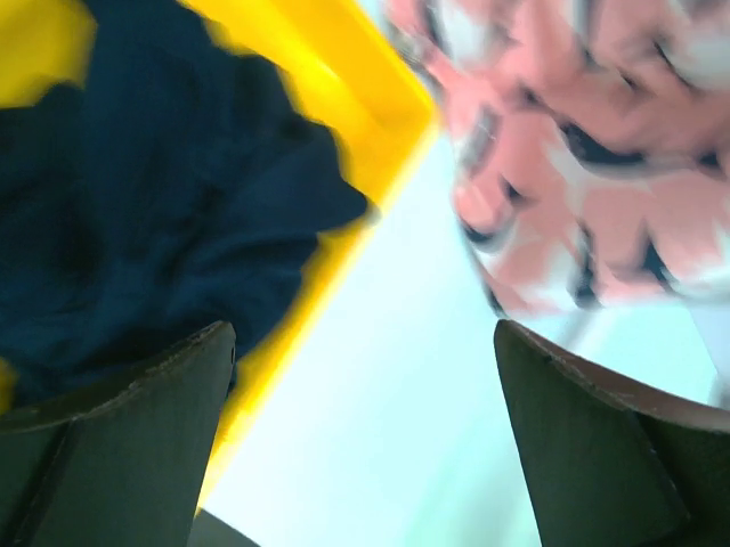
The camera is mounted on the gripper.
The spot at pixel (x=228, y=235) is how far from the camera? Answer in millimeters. ~251 mm
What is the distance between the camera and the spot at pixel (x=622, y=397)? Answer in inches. ~3.2 in
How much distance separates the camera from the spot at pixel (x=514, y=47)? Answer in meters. ~0.441 m
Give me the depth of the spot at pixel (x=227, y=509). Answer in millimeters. ~337 mm
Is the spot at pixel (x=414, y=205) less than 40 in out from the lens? yes
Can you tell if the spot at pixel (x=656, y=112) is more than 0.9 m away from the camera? no
